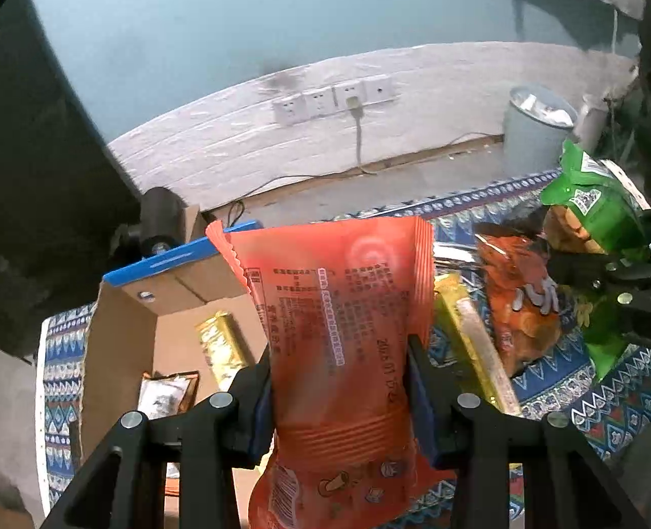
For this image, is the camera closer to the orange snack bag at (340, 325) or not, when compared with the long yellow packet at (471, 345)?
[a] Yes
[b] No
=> a
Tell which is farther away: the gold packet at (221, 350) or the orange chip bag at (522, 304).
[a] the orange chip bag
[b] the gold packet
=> b
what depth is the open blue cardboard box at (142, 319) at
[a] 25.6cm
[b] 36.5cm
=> b
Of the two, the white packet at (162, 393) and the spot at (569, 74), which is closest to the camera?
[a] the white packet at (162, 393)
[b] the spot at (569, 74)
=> a
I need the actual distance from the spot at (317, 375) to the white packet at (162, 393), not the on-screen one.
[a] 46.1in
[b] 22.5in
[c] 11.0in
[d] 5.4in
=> c
